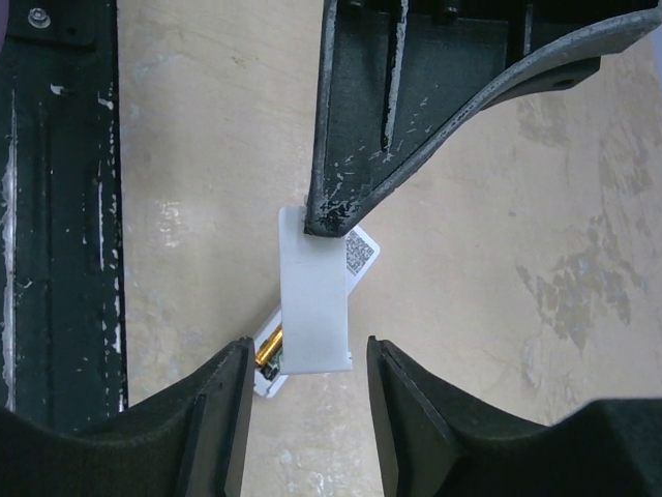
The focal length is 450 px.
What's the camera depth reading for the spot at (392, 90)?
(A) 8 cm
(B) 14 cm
(B) 14 cm
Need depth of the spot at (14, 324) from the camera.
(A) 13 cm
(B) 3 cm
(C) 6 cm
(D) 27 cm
(D) 27 cm
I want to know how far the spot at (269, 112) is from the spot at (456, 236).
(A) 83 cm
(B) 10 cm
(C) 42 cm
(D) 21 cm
(D) 21 cm
